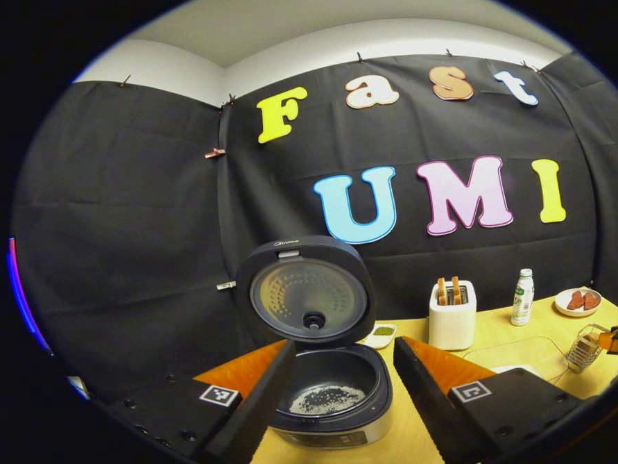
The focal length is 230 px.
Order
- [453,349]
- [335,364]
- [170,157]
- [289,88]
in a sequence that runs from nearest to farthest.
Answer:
[335,364] → [453,349] → [170,157] → [289,88]

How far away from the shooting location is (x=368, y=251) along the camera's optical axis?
0.841 metres

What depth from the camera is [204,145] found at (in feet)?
3.267

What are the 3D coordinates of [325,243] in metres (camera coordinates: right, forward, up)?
(0.024, 0.321, -0.019)

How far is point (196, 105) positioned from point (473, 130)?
1.373 meters

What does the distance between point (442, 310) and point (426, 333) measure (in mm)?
227

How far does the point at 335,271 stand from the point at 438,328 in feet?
1.244

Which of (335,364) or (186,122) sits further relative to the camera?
(186,122)

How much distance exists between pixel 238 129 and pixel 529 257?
152.4cm

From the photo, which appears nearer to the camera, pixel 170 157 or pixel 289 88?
pixel 170 157

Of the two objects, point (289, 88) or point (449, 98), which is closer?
point (449, 98)

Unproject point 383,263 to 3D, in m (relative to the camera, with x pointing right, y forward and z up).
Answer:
(0.290, 0.819, -0.140)

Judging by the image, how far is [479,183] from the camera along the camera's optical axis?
0.631m

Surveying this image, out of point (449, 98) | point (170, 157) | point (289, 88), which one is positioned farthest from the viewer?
point (289, 88)

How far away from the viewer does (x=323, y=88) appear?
2.859ft

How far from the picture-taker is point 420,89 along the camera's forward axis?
69.0cm

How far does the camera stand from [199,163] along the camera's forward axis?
38.07 inches

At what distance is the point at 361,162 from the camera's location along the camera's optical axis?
0.844 metres

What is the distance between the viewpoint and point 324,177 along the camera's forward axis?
2.974 ft

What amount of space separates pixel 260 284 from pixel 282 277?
0.044 meters

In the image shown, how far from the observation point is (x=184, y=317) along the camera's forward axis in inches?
29.91

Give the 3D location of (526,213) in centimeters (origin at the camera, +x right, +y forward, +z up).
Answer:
(81.0, 52.9, 8.9)

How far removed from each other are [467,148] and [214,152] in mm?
1175
